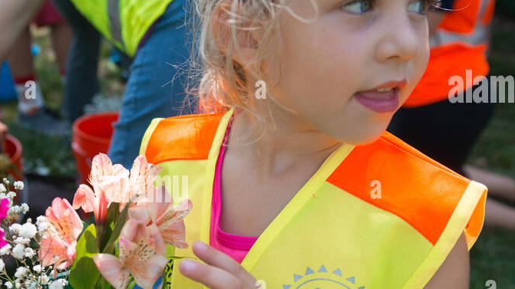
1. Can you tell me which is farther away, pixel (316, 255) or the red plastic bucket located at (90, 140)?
the red plastic bucket located at (90, 140)
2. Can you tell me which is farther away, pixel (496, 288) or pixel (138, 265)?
pixel (496, 288)
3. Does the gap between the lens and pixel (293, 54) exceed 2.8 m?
no
